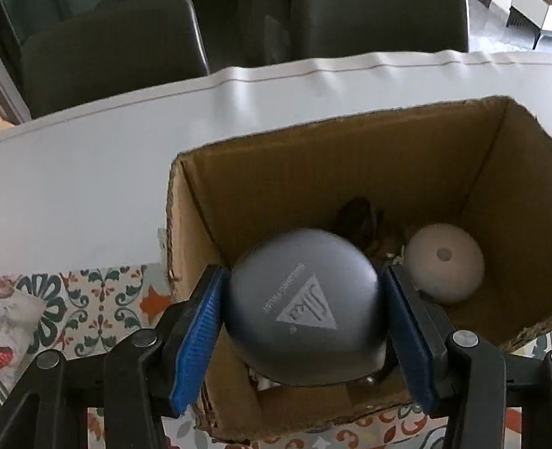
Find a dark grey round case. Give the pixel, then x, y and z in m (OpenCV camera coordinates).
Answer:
[301, 306], at (0.007, 0.025, 0.102)

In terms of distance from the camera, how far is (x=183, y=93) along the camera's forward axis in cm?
46.9

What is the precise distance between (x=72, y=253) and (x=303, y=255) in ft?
1.095

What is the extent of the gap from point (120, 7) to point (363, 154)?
49.9cm

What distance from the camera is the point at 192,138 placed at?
16.35 inches

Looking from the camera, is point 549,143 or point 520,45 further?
point 520,45

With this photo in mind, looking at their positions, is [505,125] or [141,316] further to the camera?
[141,316]

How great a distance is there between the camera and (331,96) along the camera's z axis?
43.6 cm

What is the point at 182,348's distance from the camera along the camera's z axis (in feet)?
0.258

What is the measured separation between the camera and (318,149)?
0.655 ft

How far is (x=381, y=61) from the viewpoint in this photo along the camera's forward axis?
468 millimetres

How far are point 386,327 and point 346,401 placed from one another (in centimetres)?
17.4

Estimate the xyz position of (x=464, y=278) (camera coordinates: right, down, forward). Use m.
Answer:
(0.147, 0.046, 0.242)

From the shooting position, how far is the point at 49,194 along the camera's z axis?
39.2cm

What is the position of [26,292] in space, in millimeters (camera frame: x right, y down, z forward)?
(-287, 87, 318)

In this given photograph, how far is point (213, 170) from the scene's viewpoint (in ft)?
0.650

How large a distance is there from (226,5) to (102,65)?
2167 millimetres

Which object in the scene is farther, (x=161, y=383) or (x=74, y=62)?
(x=74, y=62)

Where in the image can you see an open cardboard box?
[419, 151]
